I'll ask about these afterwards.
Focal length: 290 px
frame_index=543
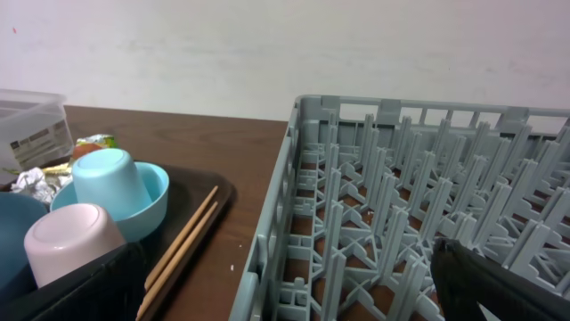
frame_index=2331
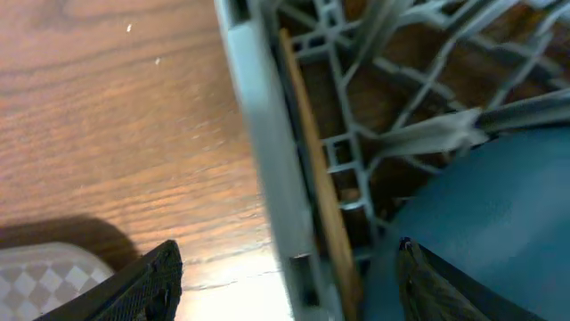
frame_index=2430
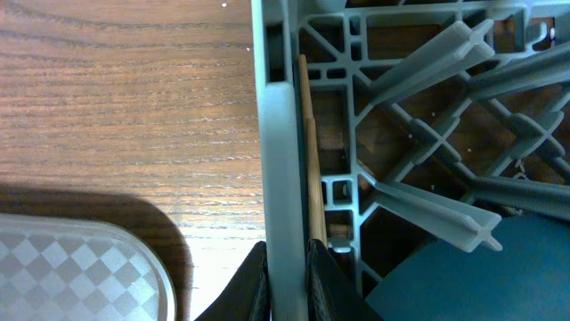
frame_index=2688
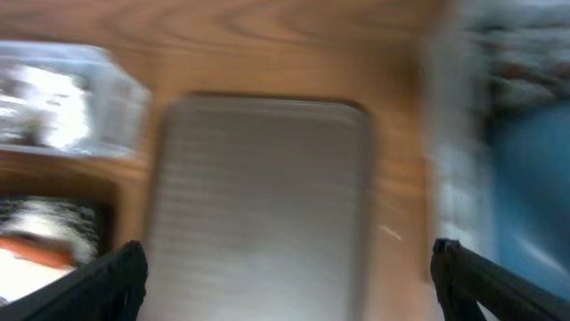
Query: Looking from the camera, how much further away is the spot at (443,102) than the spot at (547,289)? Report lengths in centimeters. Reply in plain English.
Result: The offset in depth of the spot at (443,102) relative to the spot at (547,289) is 12.2 cm.
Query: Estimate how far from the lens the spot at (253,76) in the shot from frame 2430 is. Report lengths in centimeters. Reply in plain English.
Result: The range from the camera to the spot at (253,76) in the shot from frame 2430 is 17.5 cm.
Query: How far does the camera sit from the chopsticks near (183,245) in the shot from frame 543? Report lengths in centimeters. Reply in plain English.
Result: The chopsticks near (183,245) in the shot from frame 543 appears at a camera distance of 30.7 cm.
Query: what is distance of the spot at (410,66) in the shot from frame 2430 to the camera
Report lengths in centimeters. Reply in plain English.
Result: The z-distance from the camera to the spot at (410,66) in the shot from frame 2430 is 10.9 cm.
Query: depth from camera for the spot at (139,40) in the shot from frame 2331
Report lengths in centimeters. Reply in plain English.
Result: The picture puts the spot at (139,40) in the shot from frame 2331 at a depth of 18.8 cm.
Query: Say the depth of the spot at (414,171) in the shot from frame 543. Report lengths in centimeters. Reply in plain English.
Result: The spot at (414,171) in the shot from frame 543 is at a depth of 42.0 cm.
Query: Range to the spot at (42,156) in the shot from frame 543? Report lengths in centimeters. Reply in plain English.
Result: Relative to the camera, the spot at (42,156) in the shot from frame 543 sits at a depth of 43.0 cm.
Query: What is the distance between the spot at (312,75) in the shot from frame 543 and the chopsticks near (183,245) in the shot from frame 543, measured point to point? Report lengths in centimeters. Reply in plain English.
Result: Measured point to point, the spot at (312,75) in the shot from frame 543 and the chopsticks near (183,245) in the shot from frame 543 are 40.1 cm apart.
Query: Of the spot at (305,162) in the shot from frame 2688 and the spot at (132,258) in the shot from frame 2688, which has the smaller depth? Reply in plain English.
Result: From the camera's viewpoint, the closer of the spot at (305,162) in the shot from frame 2688 and the spot at (132,258) in the shot from frame 2688 is the spot at (132,258) in the shot from frame 2688.
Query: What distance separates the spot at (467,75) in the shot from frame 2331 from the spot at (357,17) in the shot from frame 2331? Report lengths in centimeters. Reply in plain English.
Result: The estimated distance from the spot at (357,17) in the shot from frame 2331 to the spot at (467,75) in the shot from frame 2331 is 7.4 cm.
